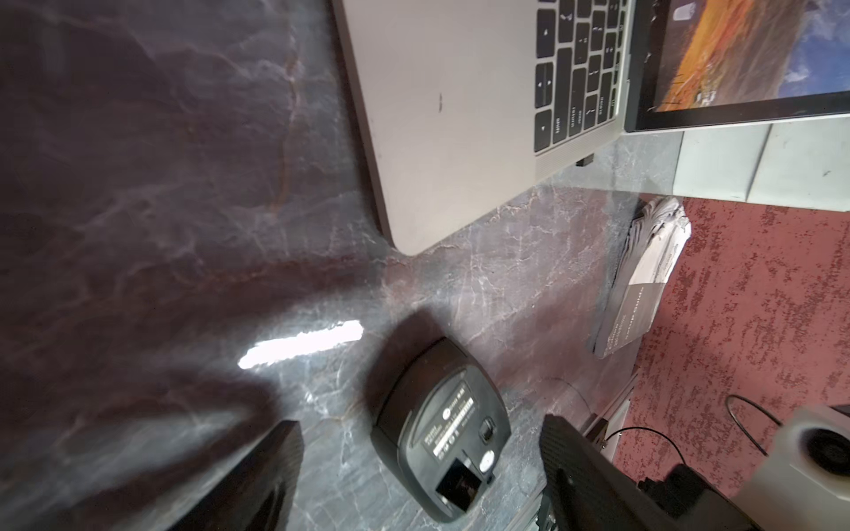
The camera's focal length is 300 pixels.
end effector to the laptop axial:
7.3 centimetres
vertical gripper jog to the laptop in wrist frame:
Up 9.2 centimetres
the laptop left or right of hand:
Right
